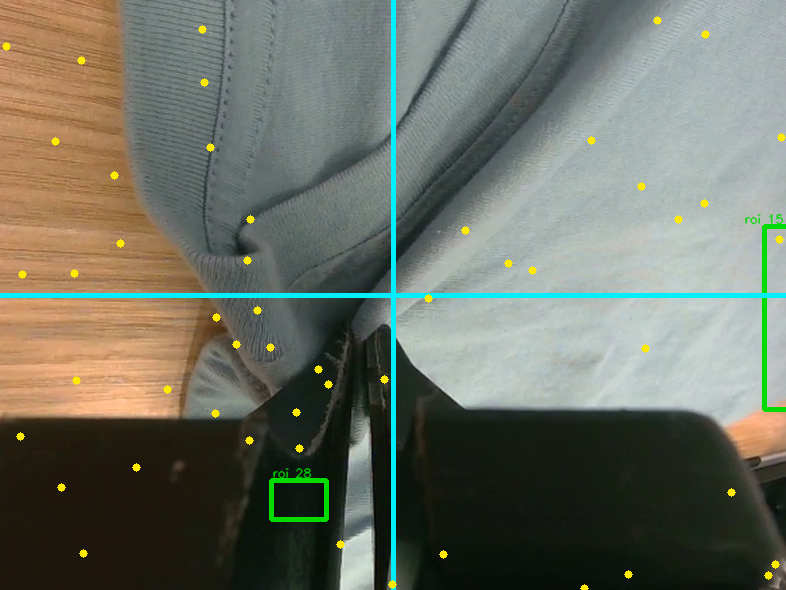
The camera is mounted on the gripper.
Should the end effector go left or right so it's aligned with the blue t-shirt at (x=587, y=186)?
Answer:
Right.
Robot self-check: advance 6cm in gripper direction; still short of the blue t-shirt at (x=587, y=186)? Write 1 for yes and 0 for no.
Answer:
0
